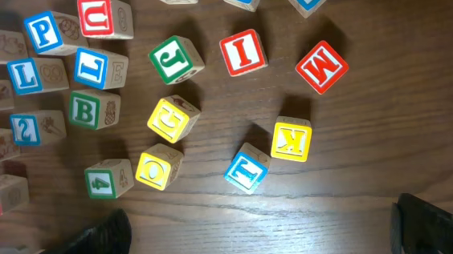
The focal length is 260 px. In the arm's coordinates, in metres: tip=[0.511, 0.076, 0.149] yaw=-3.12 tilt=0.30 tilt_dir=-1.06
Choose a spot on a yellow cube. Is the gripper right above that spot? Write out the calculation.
Yellow cube: at (293, 130)
Going straight down, the gripper lands at: (276, 145)
Gap right in the image ≈ 0.013 m
Gap up in the image ≈ 0.014 m
Image right, in the arm's axes = (cos(yaw), sin(yaw)) = (cos(-3.12), sin(-3.12)) = (-1.000, -0.022)
Image up, in the arm's axes = (-sin(yaw), cos(yaw)) = (0.022, -1.000)
Move = gap right * image right + gap up * image up = 0.013 * (-1.000, -0.022) + 0.014 * (0.022, -1.000) = (-0.013, -0.014) m
New position = tip + move = (0.511, 0.076) + (-0.013, -0.014) = (0.498, 0.062) m
Distance to move = sqrt((-0.013)^2 + (-0.014)^2) = 0.019 m
Lined up (within 0.02 m)? 0.019 < 0.02, so yes
